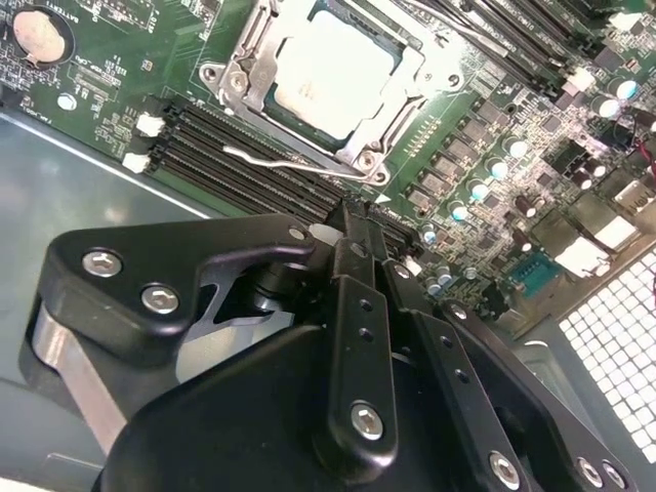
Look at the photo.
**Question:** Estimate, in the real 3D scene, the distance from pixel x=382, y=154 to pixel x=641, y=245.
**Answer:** Around 131 millimeters, point to point.

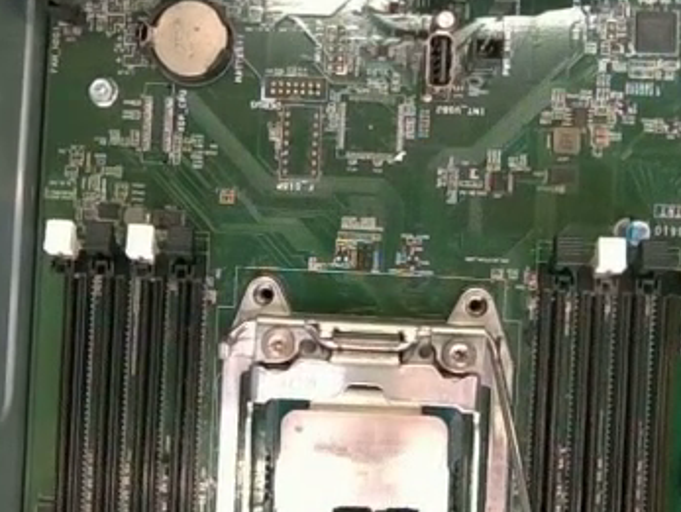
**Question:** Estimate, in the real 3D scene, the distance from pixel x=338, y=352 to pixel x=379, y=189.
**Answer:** Around 44 millimeters, point to point.

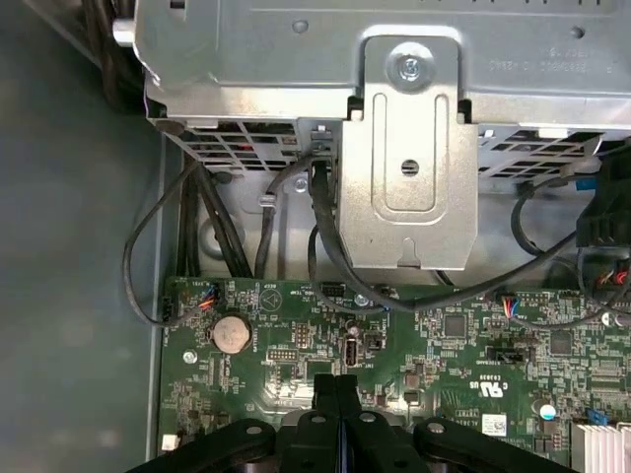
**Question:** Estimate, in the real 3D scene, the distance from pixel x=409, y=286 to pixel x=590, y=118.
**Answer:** Around 114 millimeters, point to point.

